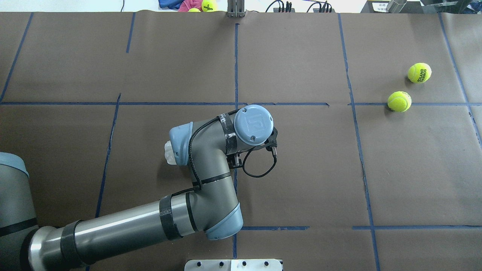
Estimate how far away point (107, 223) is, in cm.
45.9
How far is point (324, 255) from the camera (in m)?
0.735
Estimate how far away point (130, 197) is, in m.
0.785
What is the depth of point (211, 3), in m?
1.124
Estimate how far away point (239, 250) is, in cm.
73.5
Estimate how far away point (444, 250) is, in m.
0.741
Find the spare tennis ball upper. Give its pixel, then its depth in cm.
(207, 5), 112.3 cm
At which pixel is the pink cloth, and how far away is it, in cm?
(186, 5), 115.9 cm
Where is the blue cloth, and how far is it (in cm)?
(174, 4), 117.5 cm
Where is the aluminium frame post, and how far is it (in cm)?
(235, 8), 99.0 cm
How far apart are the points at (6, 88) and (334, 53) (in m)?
1.159
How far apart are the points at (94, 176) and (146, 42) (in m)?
0.512
